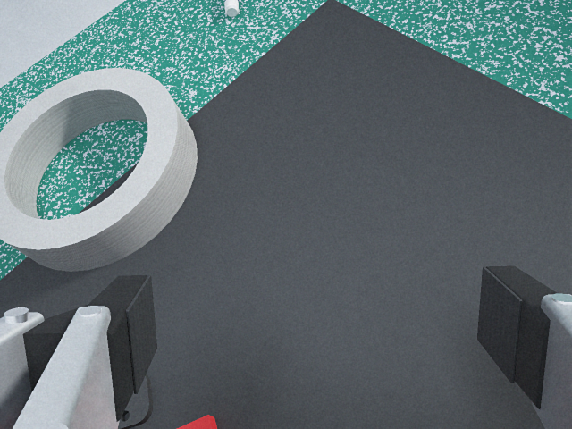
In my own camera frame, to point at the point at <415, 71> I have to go up.
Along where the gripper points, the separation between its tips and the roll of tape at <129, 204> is 96 mm.
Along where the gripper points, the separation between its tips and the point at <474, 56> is 134 mm.
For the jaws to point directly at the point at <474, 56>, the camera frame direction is up.
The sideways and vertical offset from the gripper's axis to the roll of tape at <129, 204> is 74 mm to the left and 6 mm up.
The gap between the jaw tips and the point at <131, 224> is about 122 mm.
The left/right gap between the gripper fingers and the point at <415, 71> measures 57 mm to the right.
